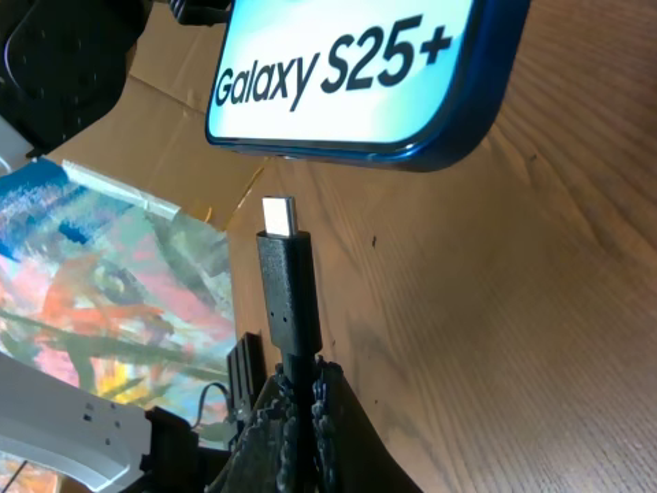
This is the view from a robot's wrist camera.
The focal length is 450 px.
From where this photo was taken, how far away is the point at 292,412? 77 mm
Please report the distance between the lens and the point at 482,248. 381 mm
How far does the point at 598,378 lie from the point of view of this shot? 277 mm
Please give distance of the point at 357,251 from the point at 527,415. 263 mm
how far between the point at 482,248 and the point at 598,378 134 mm
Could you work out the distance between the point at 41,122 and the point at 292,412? 179 mm
